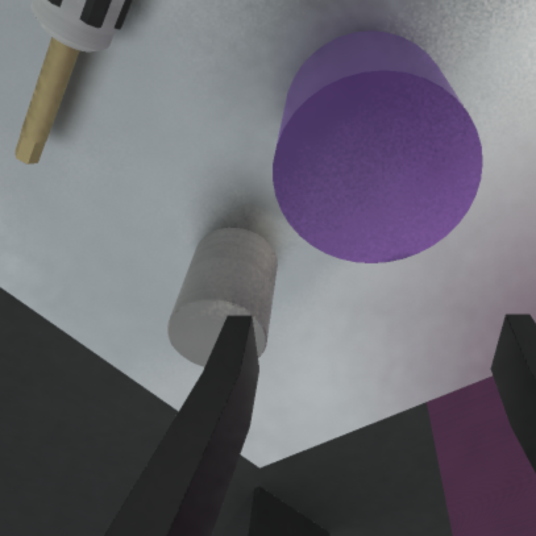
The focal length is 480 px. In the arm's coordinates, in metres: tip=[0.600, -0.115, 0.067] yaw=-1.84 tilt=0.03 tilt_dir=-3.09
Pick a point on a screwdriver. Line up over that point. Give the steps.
Screwdriver: at (74, 24)
Where the gripper would land: (366, 247)
Offset right in the picture: about -0.081 m
Offset up in the picture: about 0.059 m
Picture right, in the arm's axes = (cos(yaw), sin(yaw)) = (cos(-1.84), sin(-1.84)) = (-0.266, -0.964)
Picture up, in the arm's axes = (-sin(yaw), cos(yaw)) = (0.964, -0.266)
Move = offset right * picture right + offset up * picture up = -0.081 * (-0.266, -0.964) + 0.059 * (0.964, -0.266) = (0.078, 0.062) m
New position = tip + move = (0.600, -0.115) + (0.078, 0.062) = (0.678, -0.053) m
Distance to move = sqrt(0.078^2 + 0.062^2) = 0.100 m
Already lined up (within 0.02 m)? 0.100 >= 0.02, so no
